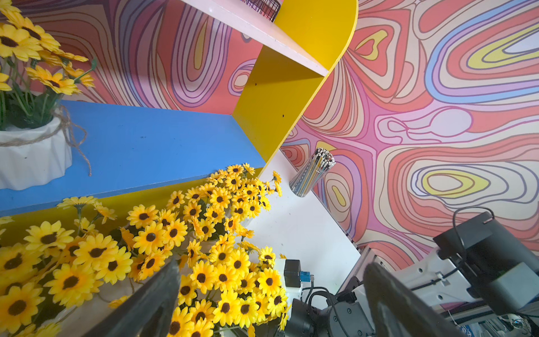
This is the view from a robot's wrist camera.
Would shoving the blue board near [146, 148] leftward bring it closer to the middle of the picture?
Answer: no
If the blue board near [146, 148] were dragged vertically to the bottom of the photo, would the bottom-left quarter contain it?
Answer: yes
